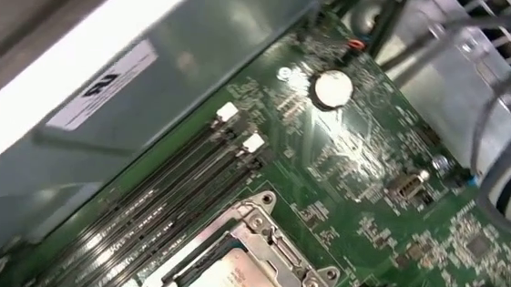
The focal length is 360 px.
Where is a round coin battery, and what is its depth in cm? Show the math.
Location: (331, 87)
Edges: (308, 95), (353, 84)
Span in the image = √((353 - 308)² + (95 - 84)²) = 46 px
True span ≈ 2.5 cm
Depth = focal length × true span / span in the image = 360 × 2.5 / 46 = 19.6 cm
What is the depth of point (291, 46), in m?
0.20
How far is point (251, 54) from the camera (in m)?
0.19
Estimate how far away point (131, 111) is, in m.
0.12
